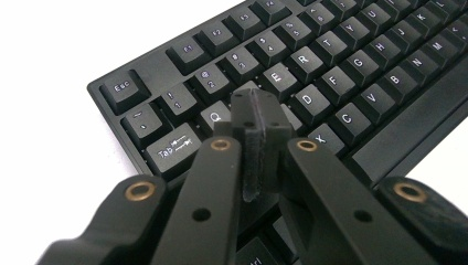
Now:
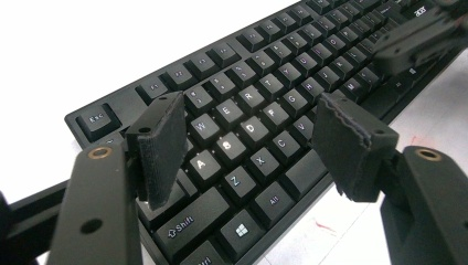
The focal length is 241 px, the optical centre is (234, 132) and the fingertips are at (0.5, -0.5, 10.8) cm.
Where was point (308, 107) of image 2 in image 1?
[379, 74]
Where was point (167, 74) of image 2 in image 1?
[202, 33]
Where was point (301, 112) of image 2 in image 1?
[369, 80]
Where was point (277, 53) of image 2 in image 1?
[338, 5]
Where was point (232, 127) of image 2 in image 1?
[283, 98]
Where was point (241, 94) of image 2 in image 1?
[293, 57]
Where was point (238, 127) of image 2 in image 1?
[291, 99]
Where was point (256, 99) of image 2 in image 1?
[313, 63]
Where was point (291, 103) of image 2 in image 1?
[358, 68]
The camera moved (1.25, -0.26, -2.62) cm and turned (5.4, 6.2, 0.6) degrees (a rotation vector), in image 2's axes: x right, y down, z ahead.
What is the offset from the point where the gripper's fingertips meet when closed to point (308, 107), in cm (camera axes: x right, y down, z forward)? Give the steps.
Match in image 1: (379, 74)
Lens distortion: small
Corrected for the turn = (379, 74) rotated by (-5.4, -6.2, -0.6) degrees = (343, 99)
Parallax in x = 343 - 308 = 35 px
Pixels from centre = 343 - 234 = 109 px
Depth = (focal length × move right - pixels from centre × move ahead) / parallax = (241 × 1.25 - 109 × (-2.62)) / 35 = (301.25 - (-285.58)) / 35 = 586.83 / 35 = 16.8 cm
Right of the camera = (x - centre x) × depth / focal length = (308 - 234) × 16.8 / 241 = 5.2 cm
Down from the camera = (y - centre y) × depth / focal length = (107 - 132) × 16.8 / 241 = -1.7 cm
Offset = (right, down, depth) - fingertips = (5.2, -1.7, 16.8) - (0.5, -0.5, 10.8) = (4.7, -1.2, 6.0) cm
Between the fingers? no
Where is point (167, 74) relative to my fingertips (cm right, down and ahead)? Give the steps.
Match in image 1: (202, 33)
Lens distortion: small
Corrected for the turn = (202, 33) rotated by (-5.4, -6.2, -0.6) degrees = (176, 57)
Parallax in y = 57 - 74 = -17 px
Pixels from centre = 57 - 132 = -75 px
Depth = (focal length × move down - pixels from centre × move ahead) / parallax = (241 × (-0.26) - (-75) × (-2.62)) / (-17) = (-62.66 - 196.5) / (-17) = -259.16 / (-17) = 15.2 cm
Right of the camera = (x - centre x) × depth / focal length = (167 - 234) × 15.2 / 241 = -4.2 cm
Down from the camera = (y - centre y) × depth / focal length = (74 - 132) × 15.2 / 241 = -3.7 cm
Offset = (right, down, depth) - fingertips = (-4.2, -3.7, 15.2) - (0.5, -0.5, 10.8) = (-4.7, -3.2, 4.4) cm
Between the fingers? no
